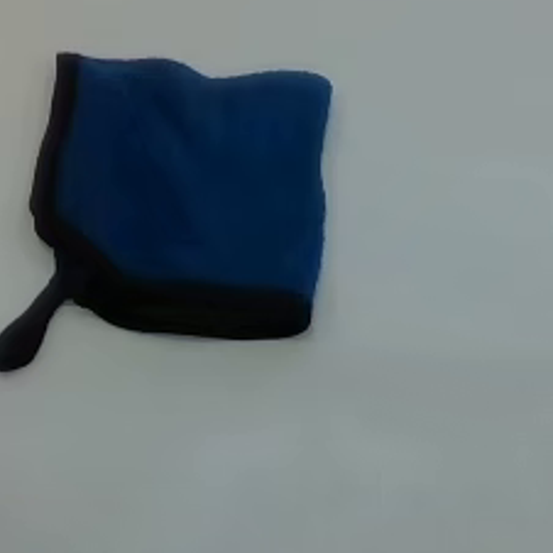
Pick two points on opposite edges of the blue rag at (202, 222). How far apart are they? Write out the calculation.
Physical size ≈ 10.9 cm
Endpoints: (32, 211), (322, 231)
Size in pixels = √((322 − 32)² + (231 − 211)²) = 291 px
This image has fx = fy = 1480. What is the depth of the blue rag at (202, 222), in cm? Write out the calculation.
Depth = focal length × physical size ÷ size in pixels = 1480 × 10.9 ÷ 291 = 55.4 cm
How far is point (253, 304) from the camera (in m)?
0.534
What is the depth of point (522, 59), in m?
0.605
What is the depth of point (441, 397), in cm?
53.1
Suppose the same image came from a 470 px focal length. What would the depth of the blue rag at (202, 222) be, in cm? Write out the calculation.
Depth = focal length × physical size ÷ size in pixels = 470 × 10.9 ÷ 291 = 17.6 cm
